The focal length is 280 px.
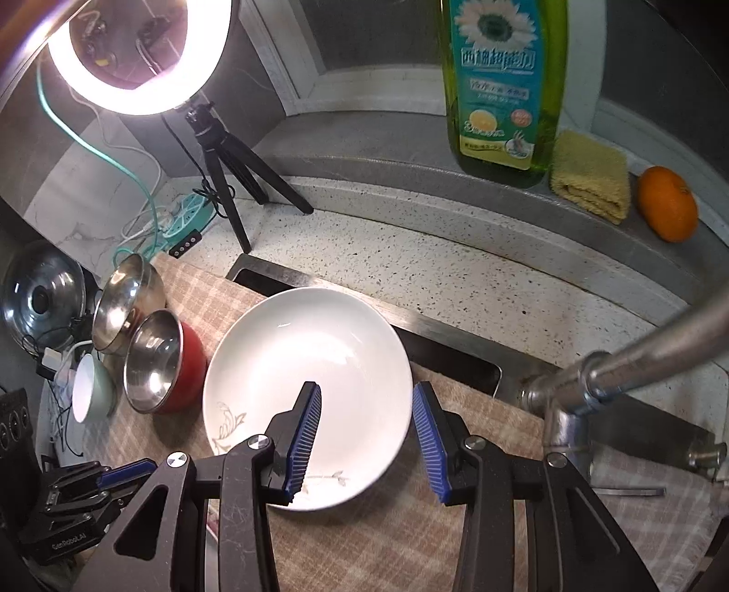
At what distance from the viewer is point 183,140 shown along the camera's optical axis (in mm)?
344

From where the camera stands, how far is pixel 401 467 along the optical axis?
0.187m

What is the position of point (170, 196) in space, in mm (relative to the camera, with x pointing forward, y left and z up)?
(520, 479, 295)

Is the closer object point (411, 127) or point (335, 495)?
point (335, 495)

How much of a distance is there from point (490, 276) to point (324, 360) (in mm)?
184

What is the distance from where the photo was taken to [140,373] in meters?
0.240

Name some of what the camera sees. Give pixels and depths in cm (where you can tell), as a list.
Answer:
- ring light tripod [217,176]
- small white bowl [91,392]
- pot lid [41,296]
- tap [592,378]: 11.5 cm

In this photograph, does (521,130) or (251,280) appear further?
(251,280)

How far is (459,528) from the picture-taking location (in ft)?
0.511

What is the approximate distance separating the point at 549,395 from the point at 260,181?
16.65 inches

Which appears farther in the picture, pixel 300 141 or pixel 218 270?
pixel 218 270

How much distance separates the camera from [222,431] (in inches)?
8.20

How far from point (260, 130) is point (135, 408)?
1.331 ft

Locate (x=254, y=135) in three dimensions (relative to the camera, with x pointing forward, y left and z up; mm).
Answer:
(333, 166, 271)

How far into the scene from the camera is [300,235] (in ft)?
1.158

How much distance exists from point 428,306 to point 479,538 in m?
0.239

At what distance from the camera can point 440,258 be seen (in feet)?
0.951

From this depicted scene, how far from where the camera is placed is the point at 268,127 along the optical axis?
0.346m
